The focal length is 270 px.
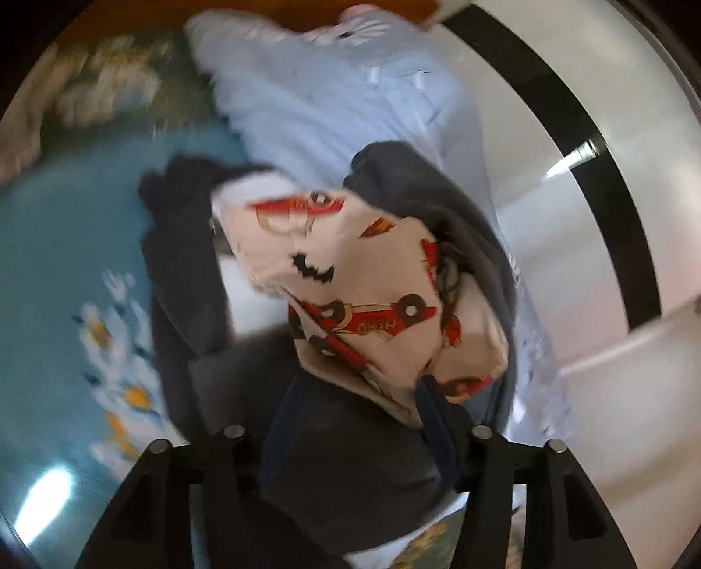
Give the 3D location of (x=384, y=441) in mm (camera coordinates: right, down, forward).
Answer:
(18, 81, 149)

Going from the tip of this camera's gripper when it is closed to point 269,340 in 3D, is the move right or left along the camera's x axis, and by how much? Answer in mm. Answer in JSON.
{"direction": "left", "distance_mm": 61}

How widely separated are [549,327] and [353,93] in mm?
1565

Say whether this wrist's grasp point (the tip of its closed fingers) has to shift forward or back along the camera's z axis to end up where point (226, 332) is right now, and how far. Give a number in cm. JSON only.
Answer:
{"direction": "forward", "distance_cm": 5.0}

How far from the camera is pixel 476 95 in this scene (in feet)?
3.05

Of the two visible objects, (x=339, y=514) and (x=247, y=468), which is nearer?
(x=247, y=468)

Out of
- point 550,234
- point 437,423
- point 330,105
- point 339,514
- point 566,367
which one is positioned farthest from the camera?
point 566,367

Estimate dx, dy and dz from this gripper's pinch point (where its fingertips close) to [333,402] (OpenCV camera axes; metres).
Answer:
(-0.012, 0.023, 0.027)

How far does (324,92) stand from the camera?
402mm

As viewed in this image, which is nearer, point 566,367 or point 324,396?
point 324,396

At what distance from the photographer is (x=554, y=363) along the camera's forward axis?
909 mm

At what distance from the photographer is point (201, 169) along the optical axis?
0.23 meters

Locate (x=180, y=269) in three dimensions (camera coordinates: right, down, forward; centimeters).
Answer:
(-14.0, -3.1, 18.4)

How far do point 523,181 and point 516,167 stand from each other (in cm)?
7.7

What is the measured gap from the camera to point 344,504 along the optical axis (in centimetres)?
13.0

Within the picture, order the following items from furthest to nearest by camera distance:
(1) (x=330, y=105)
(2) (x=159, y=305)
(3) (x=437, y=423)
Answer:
(1) (x=330, y=105) > (2) (x=159, y=305) > (3) (x=437, y=423)

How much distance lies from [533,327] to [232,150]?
3.298 feet

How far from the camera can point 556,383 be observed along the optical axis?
82.3 cm

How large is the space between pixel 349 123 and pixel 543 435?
831mm

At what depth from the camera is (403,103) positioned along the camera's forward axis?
1.510 ft

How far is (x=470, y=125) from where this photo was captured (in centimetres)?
55.2

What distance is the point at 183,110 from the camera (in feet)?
0.93

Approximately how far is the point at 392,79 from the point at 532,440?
0.88 m

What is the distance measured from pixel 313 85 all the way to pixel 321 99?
0.06 m

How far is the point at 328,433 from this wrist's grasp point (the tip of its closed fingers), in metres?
0.05

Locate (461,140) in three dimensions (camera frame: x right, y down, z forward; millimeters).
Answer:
(275, -429, 552)

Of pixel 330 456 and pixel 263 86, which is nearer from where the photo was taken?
pixel 330 456
